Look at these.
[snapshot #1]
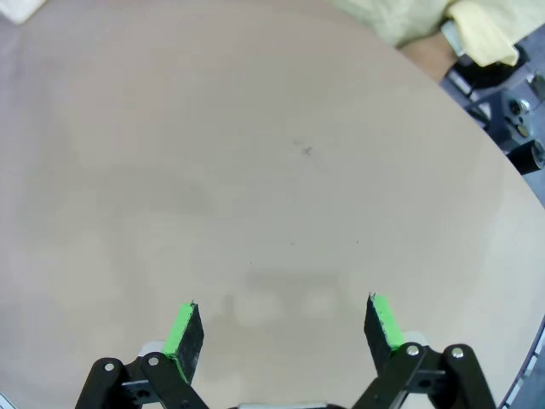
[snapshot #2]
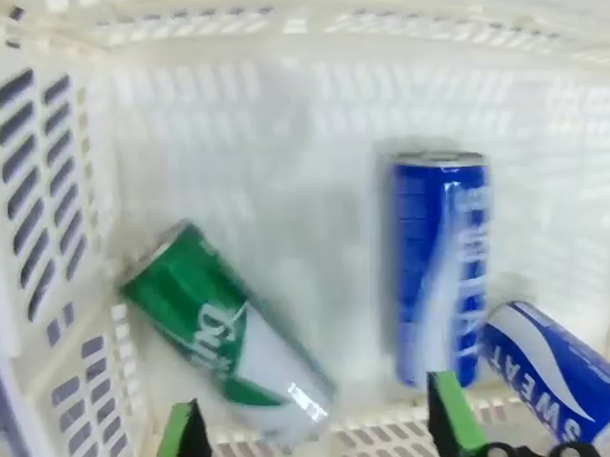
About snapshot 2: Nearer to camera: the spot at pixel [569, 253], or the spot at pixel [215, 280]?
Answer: spot at pixel [215, 280]
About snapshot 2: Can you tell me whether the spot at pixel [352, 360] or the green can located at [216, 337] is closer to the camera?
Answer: green can located at [216, 337]
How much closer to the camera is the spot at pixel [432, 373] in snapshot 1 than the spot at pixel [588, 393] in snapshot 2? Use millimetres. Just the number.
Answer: 120
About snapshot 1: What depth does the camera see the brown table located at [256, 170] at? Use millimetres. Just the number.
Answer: 263
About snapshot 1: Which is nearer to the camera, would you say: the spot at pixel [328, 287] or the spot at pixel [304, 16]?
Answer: spot at pixel [328, 287]
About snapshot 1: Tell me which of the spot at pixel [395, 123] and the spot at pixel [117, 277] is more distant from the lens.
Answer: spot at pixel [395, 123]
